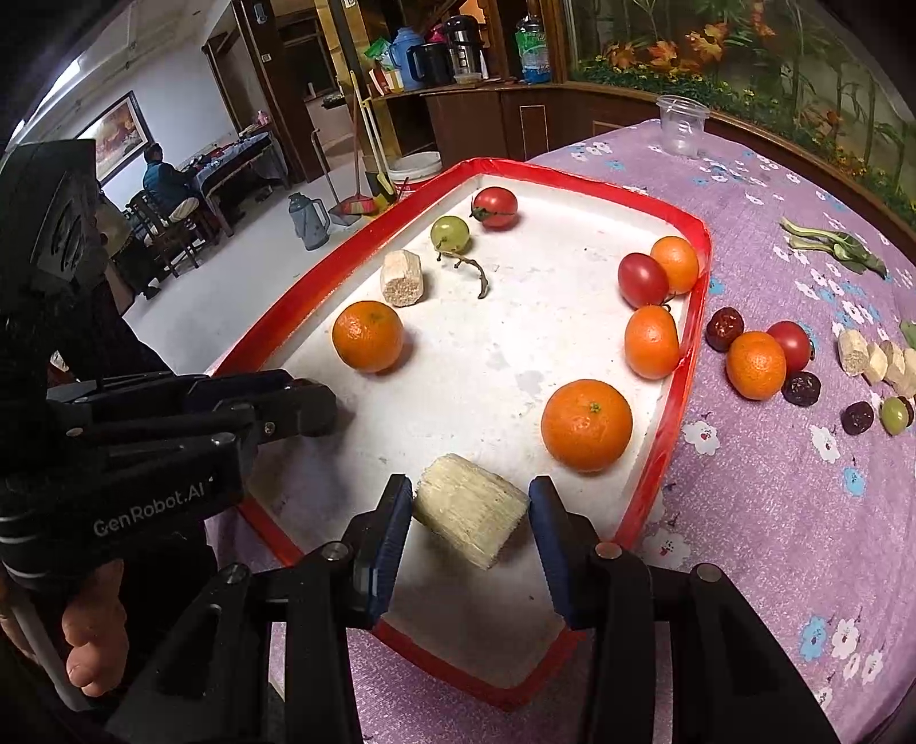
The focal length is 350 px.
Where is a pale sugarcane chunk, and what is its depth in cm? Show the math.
Position in the image: (472, 507)
Edge pixels: (445, 539), (487, 471)
Span in pixels = √((487 - 445)² + (539 - 471)²) = 80 px
Real span ≈ 2.7 cm
Depth = focal length · real span / span in pixels = 350 · 2.7 / 80 = 11.8 cm
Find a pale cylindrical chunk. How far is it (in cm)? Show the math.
Position in the image: (402, 277)
Edge pixels: (380, 281), (422, 275)
Span in pixels = √((422 - 380)² + (281 - 275)²) = 42 px
Real span ≈ 2.4 cm
Depth = focal length · real span / span in pixels = 350 · 2.4 / 42 = 20.0 cm
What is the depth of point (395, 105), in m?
1.447
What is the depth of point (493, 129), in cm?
115.3
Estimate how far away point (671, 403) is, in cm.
13.4
